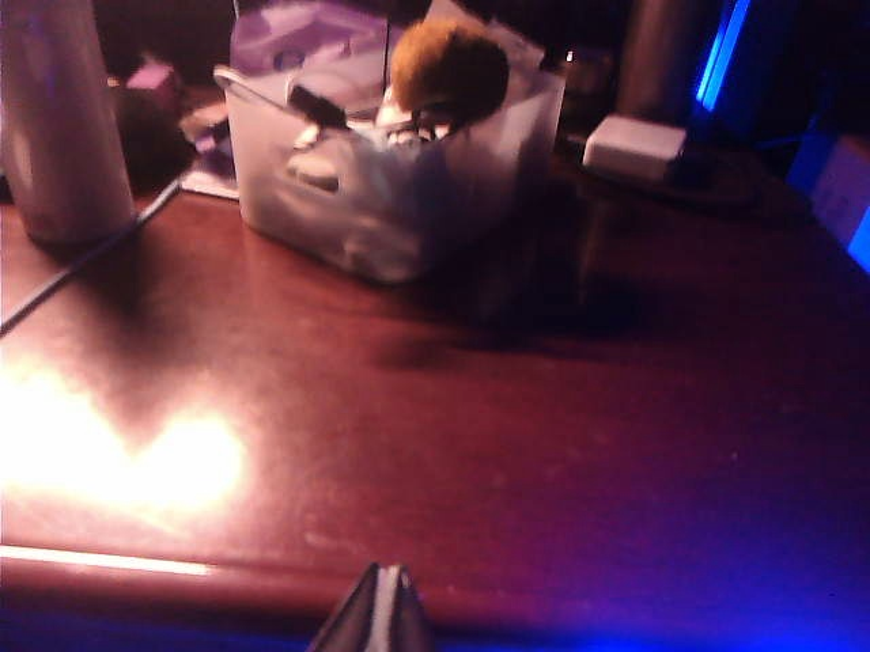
Question: the tall white bottle near 61,143 less than 20 cm from the end effector fingertips
Answer: no

